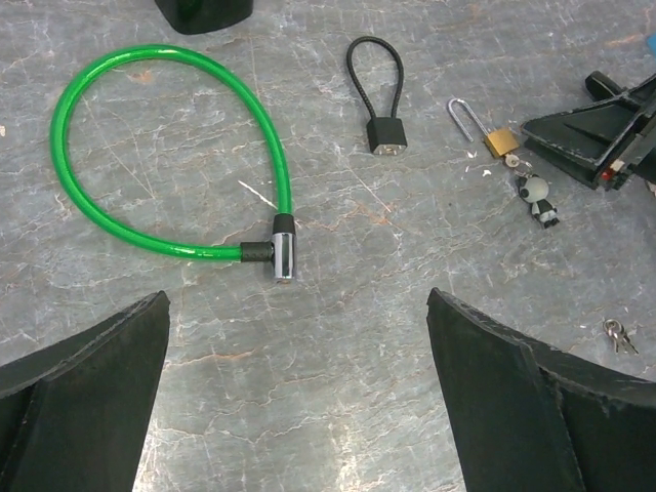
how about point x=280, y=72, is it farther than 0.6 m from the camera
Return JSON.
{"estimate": false}

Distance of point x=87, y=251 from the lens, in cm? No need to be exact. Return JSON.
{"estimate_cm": 34}

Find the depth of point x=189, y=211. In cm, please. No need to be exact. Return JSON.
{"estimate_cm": 37}

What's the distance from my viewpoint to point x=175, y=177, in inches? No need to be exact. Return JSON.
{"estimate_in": 15}

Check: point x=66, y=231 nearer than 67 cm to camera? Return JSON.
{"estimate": true}

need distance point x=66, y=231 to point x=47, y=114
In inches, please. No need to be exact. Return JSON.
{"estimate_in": 4}

